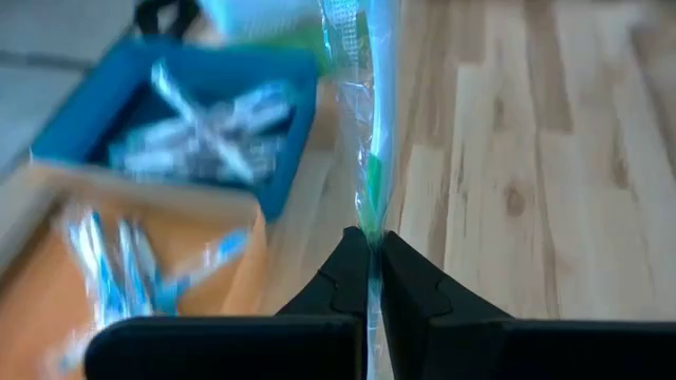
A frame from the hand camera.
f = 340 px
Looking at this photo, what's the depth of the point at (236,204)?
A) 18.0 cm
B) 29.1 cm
B
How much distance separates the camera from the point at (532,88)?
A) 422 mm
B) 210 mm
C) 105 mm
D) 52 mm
A
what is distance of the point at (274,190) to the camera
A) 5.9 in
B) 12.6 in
B
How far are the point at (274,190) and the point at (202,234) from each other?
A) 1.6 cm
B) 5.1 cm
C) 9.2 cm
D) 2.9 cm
C
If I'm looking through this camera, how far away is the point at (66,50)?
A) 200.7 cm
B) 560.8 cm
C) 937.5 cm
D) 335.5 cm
A
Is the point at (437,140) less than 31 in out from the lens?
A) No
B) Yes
B
